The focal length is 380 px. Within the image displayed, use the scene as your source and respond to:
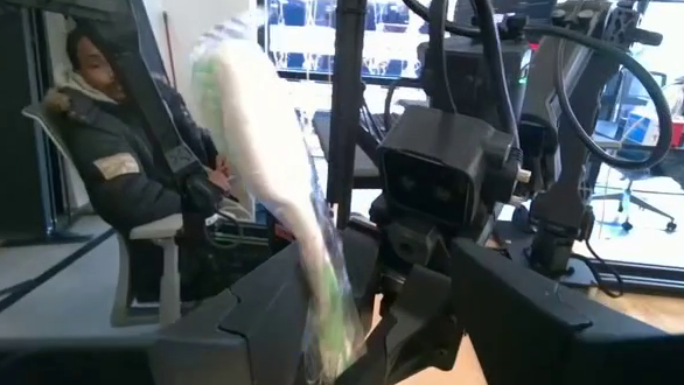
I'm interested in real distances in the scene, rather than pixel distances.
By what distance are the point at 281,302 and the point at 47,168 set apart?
2579mm

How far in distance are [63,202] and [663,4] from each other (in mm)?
4403

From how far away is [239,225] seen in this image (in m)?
0.68

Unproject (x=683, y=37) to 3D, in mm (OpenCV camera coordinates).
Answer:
(2611, -1183, 2776)

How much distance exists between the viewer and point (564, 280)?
584 millimetres

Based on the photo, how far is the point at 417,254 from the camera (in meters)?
0.18

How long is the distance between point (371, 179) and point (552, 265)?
1.414ft

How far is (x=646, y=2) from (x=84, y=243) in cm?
418.0

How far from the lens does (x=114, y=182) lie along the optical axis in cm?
91.0

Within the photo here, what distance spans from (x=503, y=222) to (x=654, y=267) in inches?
9.99

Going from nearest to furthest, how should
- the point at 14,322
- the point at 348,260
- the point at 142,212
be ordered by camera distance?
the point at 348,260
the point at 142,212
the point at 14,322

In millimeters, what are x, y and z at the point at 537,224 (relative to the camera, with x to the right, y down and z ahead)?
(312, 51, 592)

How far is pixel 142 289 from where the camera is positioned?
3.564 feet

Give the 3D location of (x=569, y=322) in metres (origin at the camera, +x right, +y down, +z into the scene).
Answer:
(0.037, 0.021, 0.059)

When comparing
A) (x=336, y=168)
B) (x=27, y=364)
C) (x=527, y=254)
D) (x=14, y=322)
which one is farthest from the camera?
(x=14, y=322)

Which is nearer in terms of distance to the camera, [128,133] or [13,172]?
[128,133]

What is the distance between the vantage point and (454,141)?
163 millimetres

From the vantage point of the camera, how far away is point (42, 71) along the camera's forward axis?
189.1 centimetres

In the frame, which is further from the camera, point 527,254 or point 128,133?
point 128,133

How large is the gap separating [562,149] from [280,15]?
2.75 meters

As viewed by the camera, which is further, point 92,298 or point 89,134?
point 92,298

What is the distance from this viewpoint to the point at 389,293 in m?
0.20

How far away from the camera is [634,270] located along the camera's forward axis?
0.63 meters
